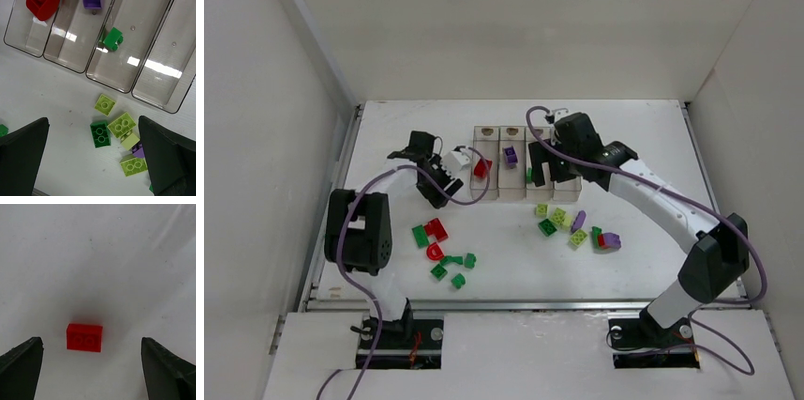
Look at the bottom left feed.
The real-world width of the small red lego located at (85,336) is close to 1 in.
